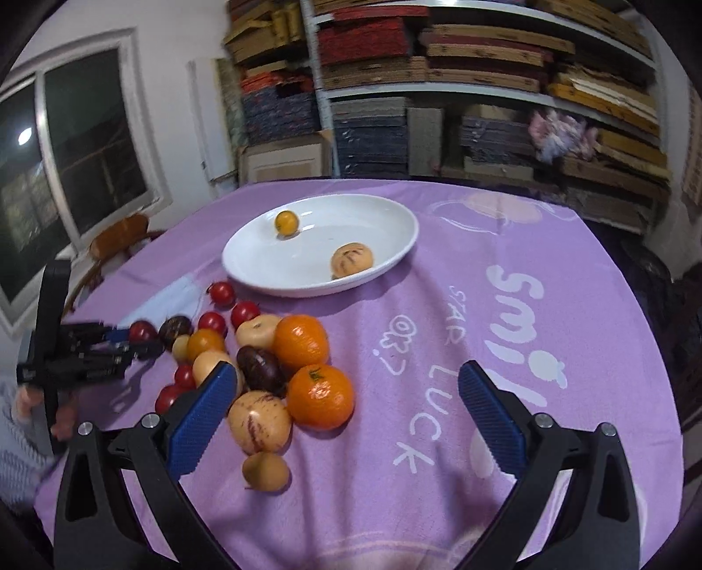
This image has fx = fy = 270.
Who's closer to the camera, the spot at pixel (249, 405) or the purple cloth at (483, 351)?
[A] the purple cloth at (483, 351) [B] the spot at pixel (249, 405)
B
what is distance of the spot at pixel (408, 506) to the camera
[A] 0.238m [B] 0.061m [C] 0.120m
C
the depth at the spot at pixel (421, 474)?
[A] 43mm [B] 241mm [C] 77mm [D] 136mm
D
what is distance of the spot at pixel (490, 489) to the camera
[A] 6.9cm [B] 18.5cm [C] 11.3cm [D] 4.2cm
C
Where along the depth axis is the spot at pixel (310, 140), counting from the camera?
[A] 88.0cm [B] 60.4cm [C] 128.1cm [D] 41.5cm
C
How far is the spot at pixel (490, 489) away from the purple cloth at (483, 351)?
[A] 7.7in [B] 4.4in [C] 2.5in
B
